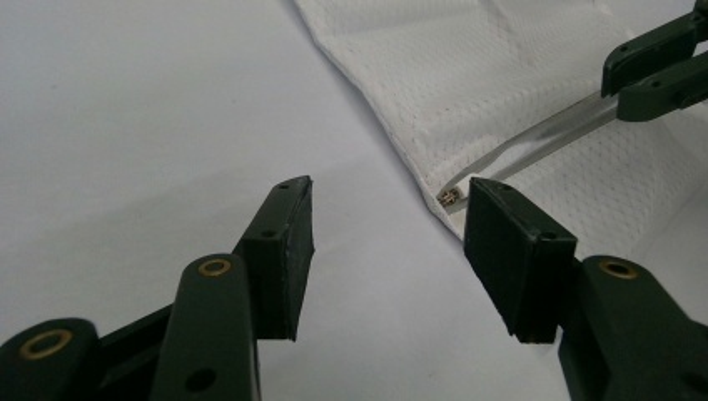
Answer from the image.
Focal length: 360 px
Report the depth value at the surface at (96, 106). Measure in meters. 0.147
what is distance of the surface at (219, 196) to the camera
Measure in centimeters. 14.8
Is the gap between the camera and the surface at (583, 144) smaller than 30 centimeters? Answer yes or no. yes
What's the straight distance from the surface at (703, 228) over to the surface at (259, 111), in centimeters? 28.6
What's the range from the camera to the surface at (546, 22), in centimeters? 27.3
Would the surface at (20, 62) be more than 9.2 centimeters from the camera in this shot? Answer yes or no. yes
